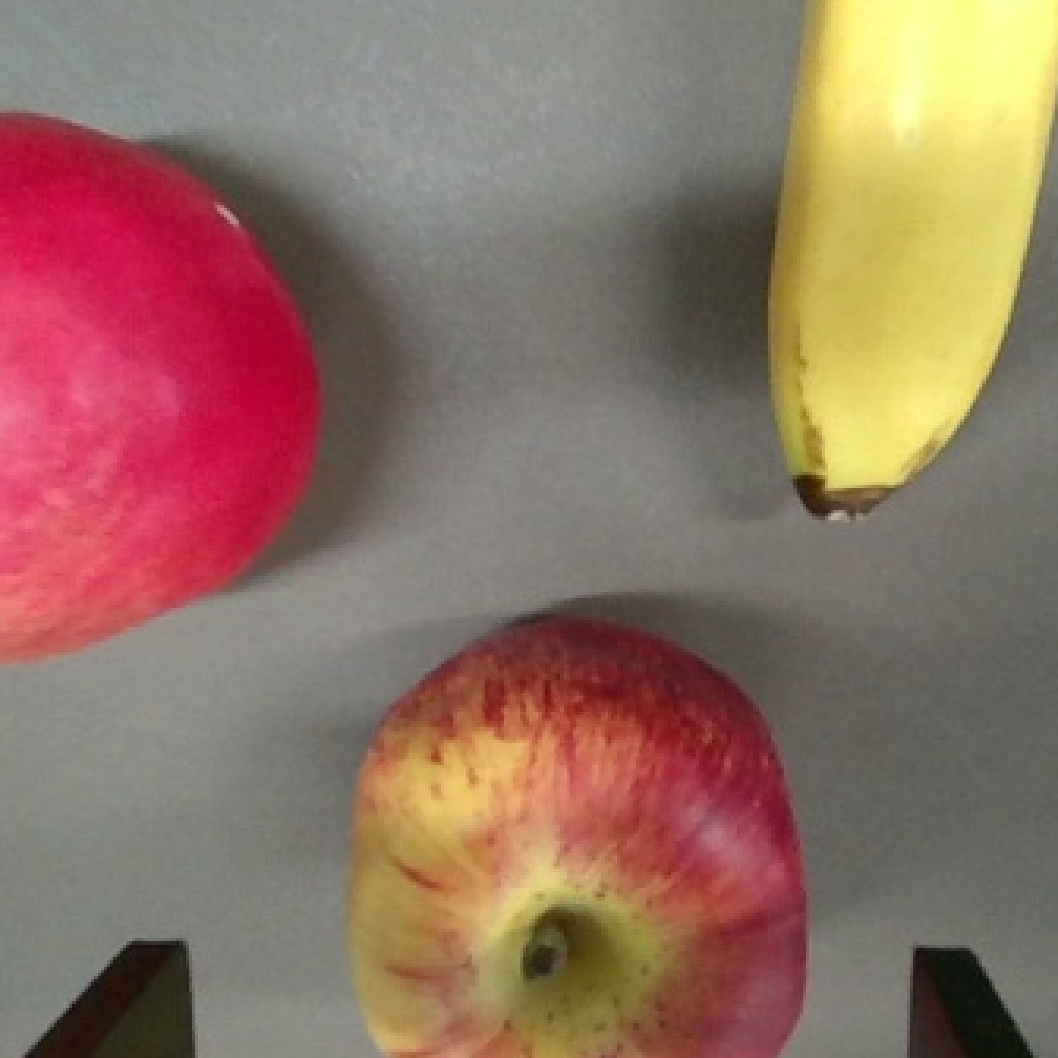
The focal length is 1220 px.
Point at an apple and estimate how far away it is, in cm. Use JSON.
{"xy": [577, 876], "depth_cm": 16.0}
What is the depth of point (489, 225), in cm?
20.2
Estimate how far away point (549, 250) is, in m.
0.202
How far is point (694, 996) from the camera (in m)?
0.161
